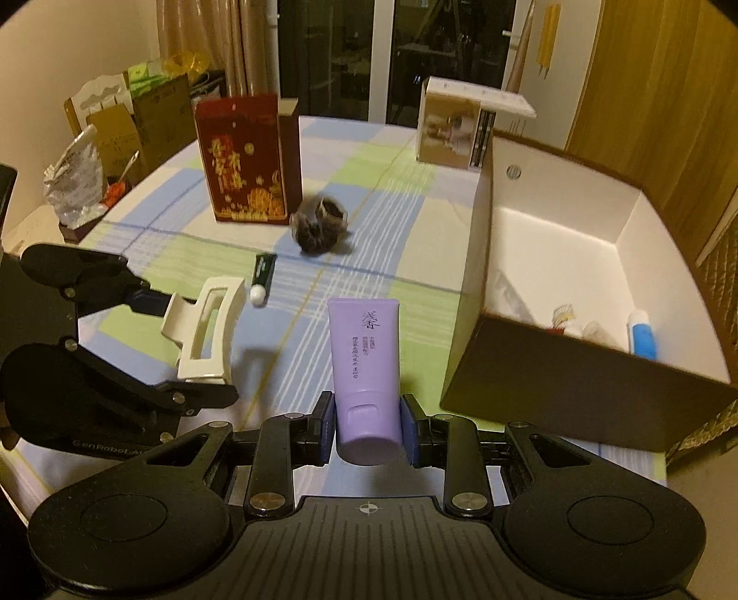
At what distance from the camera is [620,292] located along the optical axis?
1.210 feet

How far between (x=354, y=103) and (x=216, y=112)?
1693mm

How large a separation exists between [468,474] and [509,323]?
12.4cm

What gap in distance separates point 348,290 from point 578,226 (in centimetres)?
36.5

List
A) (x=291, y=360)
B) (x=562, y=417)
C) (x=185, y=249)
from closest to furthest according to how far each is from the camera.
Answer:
1. (x=562, y=417)
2. (x=291, y=360)
3. (x=185, y=249)

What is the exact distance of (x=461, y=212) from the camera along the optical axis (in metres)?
0.450

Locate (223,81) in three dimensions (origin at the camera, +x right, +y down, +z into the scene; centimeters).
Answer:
(-68.8, -112.6, 125.0)

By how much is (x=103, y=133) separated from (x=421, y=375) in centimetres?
133.7

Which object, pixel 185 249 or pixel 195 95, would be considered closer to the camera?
pixel 185 249

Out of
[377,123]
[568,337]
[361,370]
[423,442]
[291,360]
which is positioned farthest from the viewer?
[377,123]

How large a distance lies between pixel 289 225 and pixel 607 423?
404mm

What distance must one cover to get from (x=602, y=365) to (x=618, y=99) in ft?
2.131

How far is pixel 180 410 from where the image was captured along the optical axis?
149 millimetres

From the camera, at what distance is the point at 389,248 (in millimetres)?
393

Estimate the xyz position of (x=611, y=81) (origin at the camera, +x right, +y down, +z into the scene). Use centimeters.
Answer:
(47.8, -46.5, 42.6)

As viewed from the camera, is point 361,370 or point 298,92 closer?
point 361,370

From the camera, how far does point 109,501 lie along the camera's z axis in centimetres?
4.4

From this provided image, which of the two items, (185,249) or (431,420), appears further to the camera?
(185,249)

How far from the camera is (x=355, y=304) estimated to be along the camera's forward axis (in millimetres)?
162

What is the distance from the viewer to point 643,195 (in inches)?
13.71

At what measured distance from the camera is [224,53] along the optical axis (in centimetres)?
117.0

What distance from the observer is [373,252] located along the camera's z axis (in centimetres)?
38.7

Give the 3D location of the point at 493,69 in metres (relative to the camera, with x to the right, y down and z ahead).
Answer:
(0.639, -1.274, 1.336)
